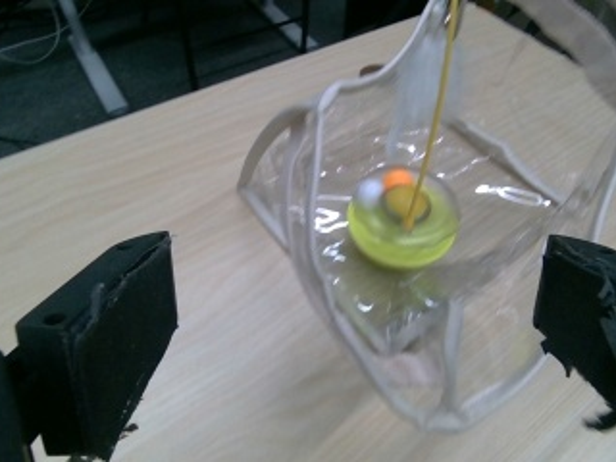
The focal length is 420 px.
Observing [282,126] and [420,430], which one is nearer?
[282,126]

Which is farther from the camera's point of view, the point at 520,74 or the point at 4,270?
the point at 520,74

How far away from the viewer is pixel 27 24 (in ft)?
5.45

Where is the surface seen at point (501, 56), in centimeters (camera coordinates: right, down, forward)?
(25.7, -23.2, 54.7)

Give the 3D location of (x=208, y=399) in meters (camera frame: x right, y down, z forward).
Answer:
(-0.068, 0.115, 0.287)

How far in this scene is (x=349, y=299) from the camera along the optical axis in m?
0.33

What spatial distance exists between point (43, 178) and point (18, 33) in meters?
1.66

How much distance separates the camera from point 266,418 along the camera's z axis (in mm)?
281

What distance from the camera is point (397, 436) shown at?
0.911 feet

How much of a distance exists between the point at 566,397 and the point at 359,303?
0.538 feet

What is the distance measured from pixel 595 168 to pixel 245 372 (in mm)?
398

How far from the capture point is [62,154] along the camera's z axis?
1.358ft

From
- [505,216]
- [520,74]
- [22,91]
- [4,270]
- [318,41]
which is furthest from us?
[318,41]

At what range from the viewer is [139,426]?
275mm

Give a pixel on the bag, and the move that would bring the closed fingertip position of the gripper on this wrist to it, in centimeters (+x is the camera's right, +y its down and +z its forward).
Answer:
(449,289), offset (10.0, 3.9, 21.6)

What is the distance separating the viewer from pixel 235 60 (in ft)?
5.15

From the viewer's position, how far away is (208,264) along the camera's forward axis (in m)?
0.35

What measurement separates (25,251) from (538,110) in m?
0.55
